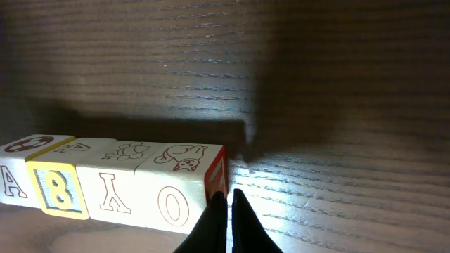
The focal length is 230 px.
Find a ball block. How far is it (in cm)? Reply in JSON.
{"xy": [105, 171], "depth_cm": 9.5}
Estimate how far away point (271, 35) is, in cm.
9.0
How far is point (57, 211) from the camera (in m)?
0.111
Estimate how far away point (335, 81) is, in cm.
8.9
